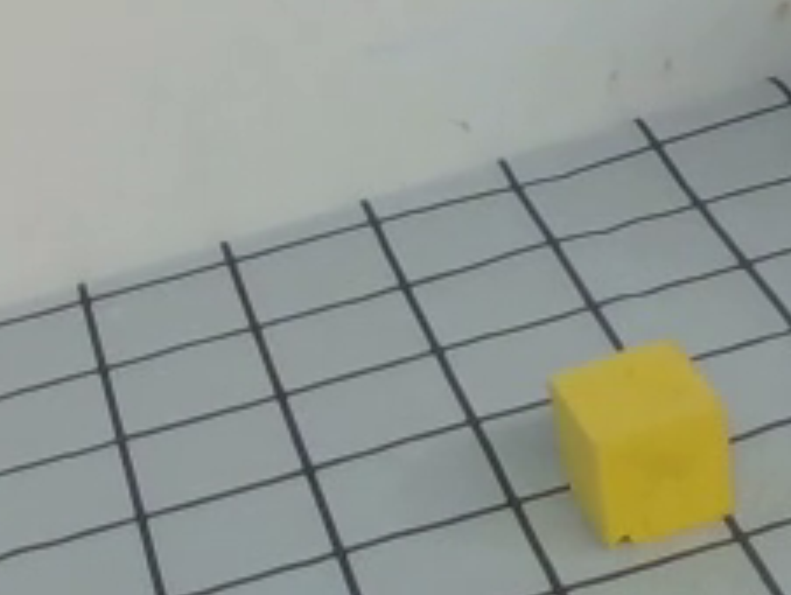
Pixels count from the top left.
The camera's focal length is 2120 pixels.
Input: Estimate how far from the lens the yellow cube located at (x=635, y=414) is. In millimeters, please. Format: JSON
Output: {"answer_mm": 533}
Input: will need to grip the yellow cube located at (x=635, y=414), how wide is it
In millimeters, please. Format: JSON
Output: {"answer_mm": 42}
